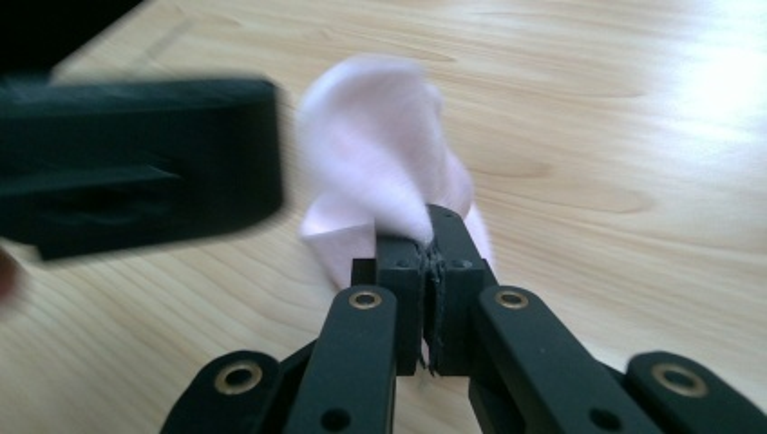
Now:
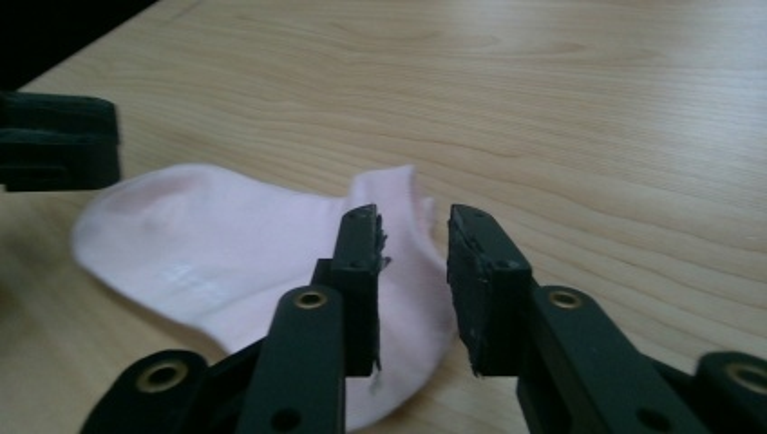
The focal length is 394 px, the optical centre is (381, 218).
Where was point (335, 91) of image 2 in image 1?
hidden
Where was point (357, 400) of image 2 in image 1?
out of view
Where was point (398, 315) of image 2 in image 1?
out of view
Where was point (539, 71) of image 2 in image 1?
[747, 296]
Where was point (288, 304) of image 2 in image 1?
on the gripper
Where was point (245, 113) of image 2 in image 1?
[252, 297]
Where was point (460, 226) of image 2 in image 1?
on the gripper
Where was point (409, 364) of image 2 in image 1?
out of view
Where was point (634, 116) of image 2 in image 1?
out of view
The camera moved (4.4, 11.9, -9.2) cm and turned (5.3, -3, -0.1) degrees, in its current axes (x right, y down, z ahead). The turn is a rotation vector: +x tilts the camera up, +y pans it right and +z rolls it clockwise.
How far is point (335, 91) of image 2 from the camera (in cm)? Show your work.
Match in image 1: hidden, so can't triangulate
Depth by eye ≈ 25.0 cm
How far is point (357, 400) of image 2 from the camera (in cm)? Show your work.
Match in image 1: out of view, so can't triangulate
Depth by eye ≈ 11.1 cm
